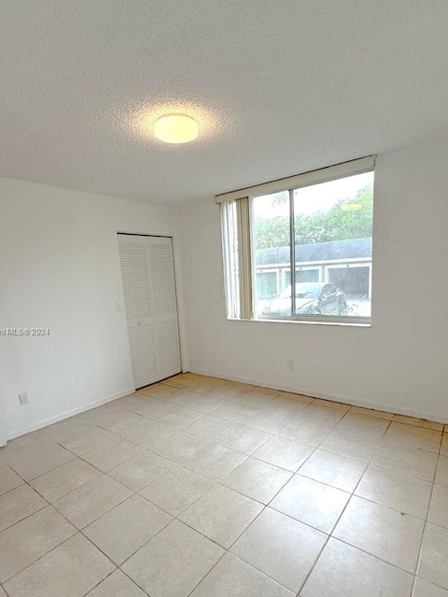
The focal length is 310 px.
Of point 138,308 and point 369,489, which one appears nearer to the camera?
point 369,489

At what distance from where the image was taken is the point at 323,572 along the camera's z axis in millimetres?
1354

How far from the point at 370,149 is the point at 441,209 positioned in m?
0.78

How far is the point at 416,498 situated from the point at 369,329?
1.59 meters

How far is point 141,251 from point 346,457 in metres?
3.32

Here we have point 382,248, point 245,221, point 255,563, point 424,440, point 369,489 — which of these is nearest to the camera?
point 255,563

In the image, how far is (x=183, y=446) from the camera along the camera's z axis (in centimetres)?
255

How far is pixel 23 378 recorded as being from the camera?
2.97 m

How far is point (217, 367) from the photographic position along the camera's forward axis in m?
4.40

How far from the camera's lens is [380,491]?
1882 millimetres

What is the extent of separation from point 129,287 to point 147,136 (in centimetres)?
208

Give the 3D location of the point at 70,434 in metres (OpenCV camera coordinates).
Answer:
(-1.51, 1.35, 2.87)

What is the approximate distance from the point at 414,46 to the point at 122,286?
11.0 ft

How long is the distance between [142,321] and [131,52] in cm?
309

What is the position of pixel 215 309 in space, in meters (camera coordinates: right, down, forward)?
(-0.13, 0.18, 4.31)

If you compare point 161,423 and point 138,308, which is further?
point 138,308

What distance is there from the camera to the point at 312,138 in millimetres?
2515

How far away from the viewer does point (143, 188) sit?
355 cm

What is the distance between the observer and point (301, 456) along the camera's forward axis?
2.32 metres

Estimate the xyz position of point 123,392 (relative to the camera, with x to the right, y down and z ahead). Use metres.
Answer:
(-1.29, 1.23, 3.85)

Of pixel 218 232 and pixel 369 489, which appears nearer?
pixel 369 489

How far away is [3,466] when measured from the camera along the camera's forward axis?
7.82 ft

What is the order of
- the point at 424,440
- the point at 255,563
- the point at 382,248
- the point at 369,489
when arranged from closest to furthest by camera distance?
1. the point at 255,563
2. the point at 369,489
3. the point at 424,440
4. the point at 382,248
